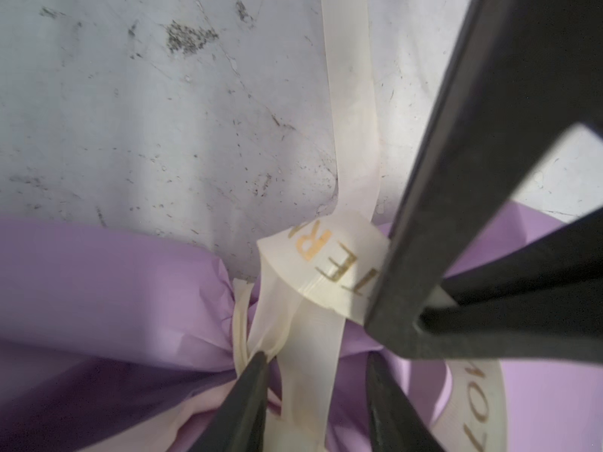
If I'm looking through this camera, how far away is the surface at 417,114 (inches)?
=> 5.7
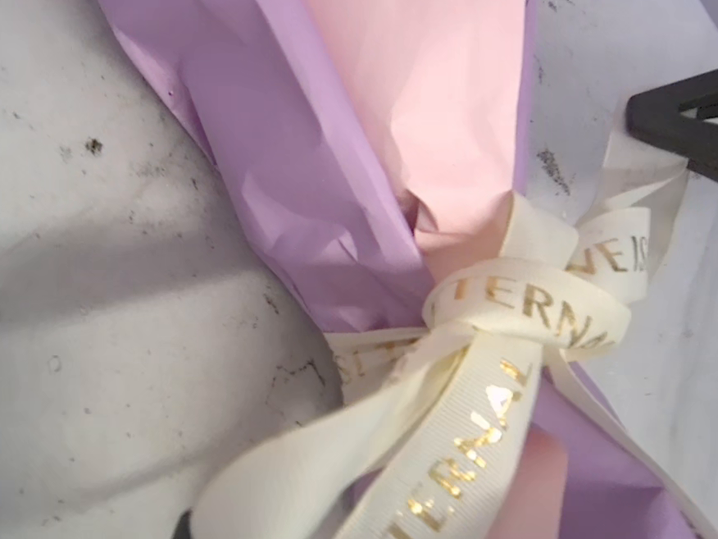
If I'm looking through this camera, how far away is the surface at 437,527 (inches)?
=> 4.6
